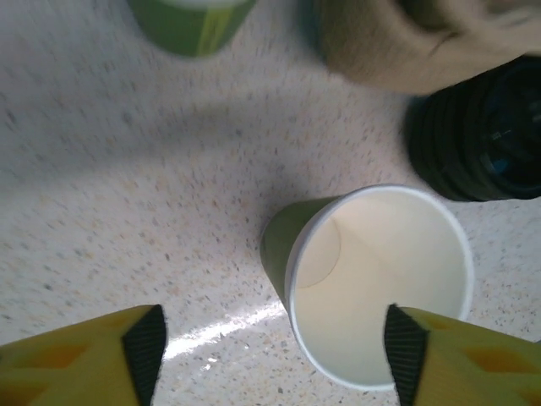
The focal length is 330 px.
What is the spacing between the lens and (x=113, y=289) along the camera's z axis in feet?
0.70

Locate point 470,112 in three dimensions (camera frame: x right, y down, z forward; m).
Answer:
(0.128, -0.058, 0.209)

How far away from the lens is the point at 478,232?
28.6cm

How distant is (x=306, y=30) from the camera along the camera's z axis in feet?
0.78

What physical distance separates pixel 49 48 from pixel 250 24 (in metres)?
0.13

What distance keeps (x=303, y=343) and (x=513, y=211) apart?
26.8cm

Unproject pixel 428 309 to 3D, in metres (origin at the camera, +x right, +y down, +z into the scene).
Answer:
(0.079, 0.053, 0.162)

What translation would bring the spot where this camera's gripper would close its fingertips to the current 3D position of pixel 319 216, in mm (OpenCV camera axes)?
(19, -28, 41)

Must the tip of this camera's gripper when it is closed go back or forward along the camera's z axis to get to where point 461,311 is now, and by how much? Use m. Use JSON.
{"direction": "forward", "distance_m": 0.056}

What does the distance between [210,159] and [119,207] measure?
0.07m

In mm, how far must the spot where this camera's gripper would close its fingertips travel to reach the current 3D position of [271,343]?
165

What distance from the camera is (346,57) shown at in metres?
0.18

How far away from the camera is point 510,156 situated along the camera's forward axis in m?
0.23

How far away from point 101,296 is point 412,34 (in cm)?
22.9

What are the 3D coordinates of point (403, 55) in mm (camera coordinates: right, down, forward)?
(64, -71, 158)

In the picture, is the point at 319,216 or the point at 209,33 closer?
the point at 319,216

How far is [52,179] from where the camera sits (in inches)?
7.89

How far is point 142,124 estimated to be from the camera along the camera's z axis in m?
0.21

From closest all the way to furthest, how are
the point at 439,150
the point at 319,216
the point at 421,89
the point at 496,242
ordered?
1. the point at 319,216
2. the point at 421,89
3. the point at 439,150
4. the point at 496,242

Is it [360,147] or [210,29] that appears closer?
[210,29]

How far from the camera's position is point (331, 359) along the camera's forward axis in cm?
14.5

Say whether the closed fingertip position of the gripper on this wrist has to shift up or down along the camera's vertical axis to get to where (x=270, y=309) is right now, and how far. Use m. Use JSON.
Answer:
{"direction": "down", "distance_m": 0.044}

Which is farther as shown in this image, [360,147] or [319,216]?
[360,147]

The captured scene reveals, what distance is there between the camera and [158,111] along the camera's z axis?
21.4cm

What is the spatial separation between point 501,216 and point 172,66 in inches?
11.81

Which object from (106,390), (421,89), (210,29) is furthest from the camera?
(421,89)

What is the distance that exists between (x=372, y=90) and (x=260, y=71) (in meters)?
0.09
